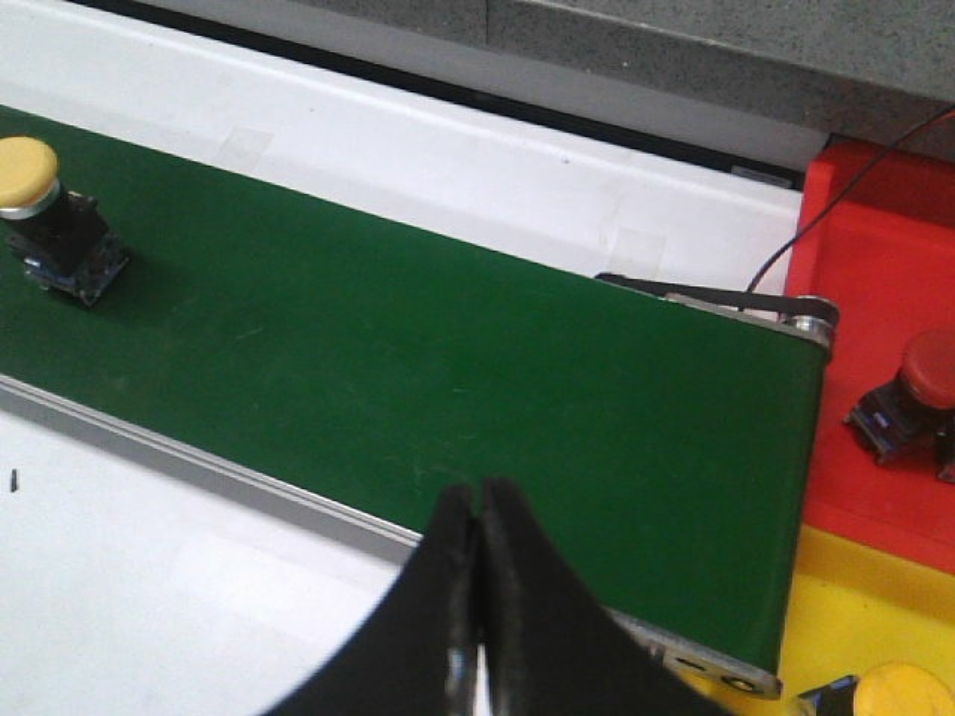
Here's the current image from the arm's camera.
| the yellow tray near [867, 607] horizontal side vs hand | right |
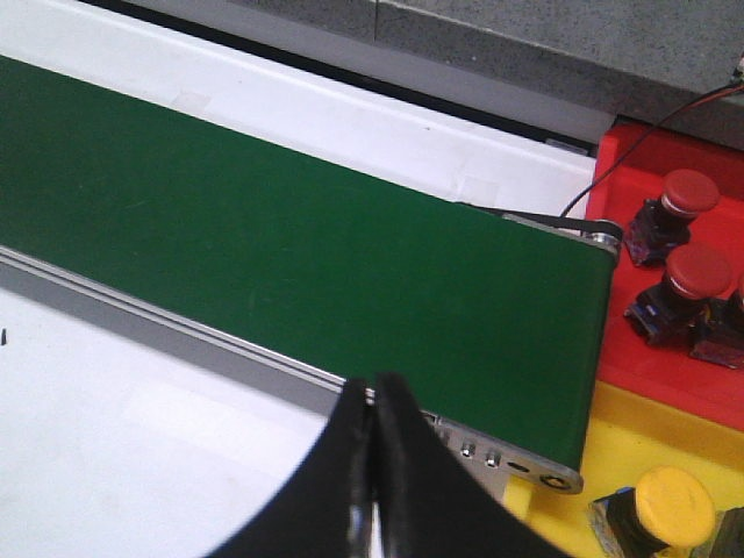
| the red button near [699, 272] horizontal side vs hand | right |
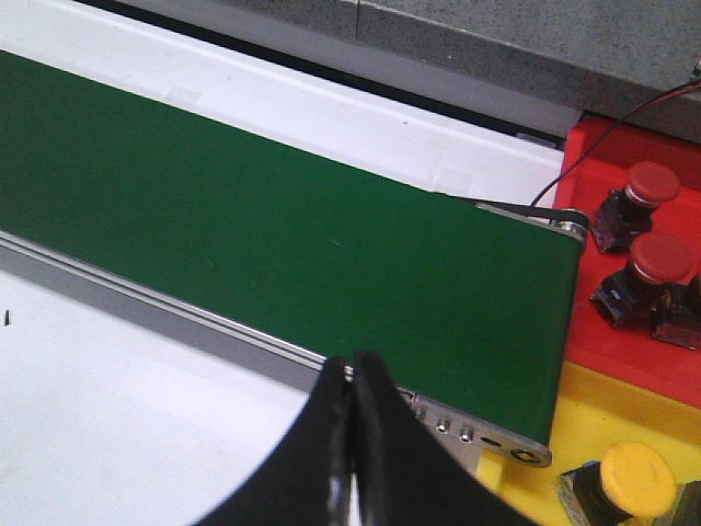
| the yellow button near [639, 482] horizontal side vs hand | right |
